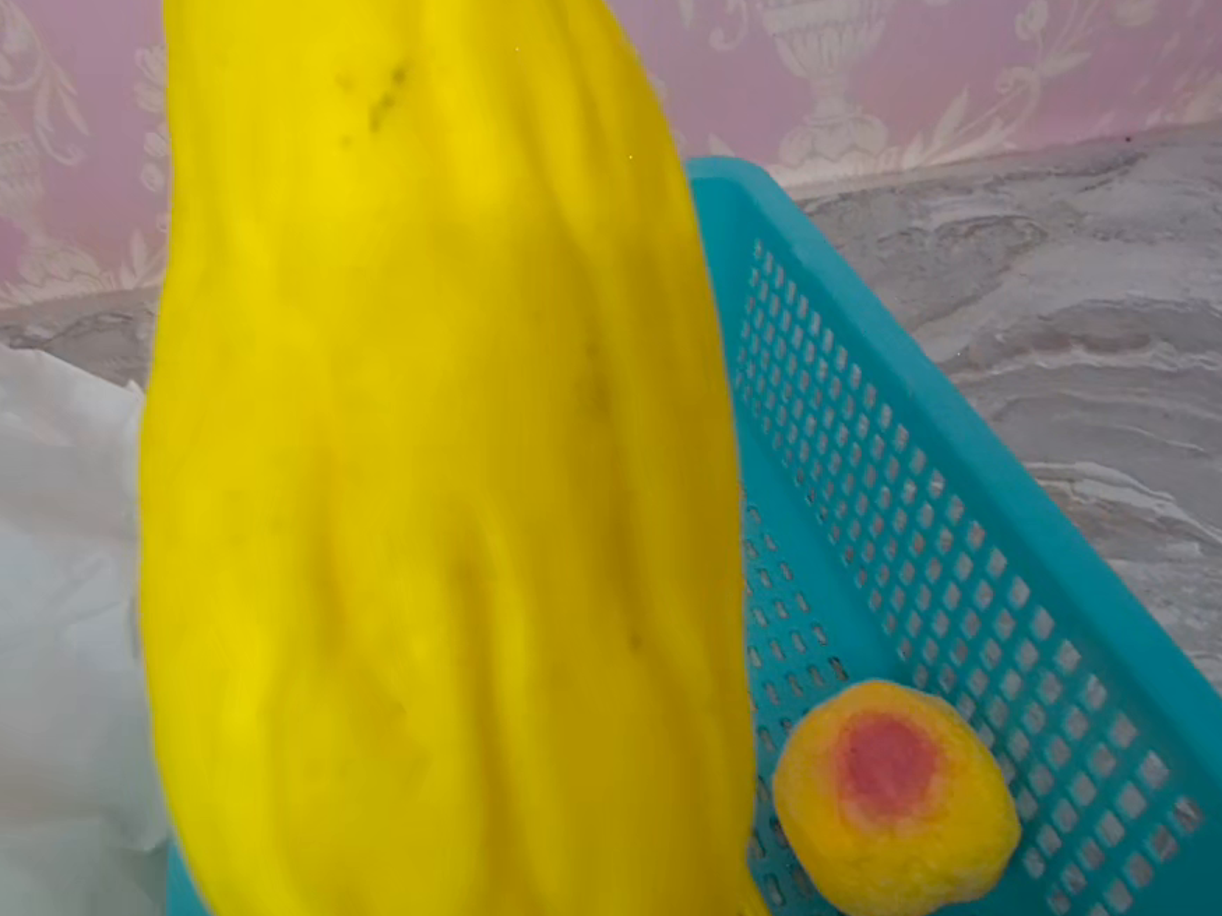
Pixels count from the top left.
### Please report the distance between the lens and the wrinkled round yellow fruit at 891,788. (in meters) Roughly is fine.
0.28 m

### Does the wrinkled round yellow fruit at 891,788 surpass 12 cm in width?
No

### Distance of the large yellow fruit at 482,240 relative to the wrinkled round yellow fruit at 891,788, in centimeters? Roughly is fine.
27 cm

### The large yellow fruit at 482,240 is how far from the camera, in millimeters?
69 mm

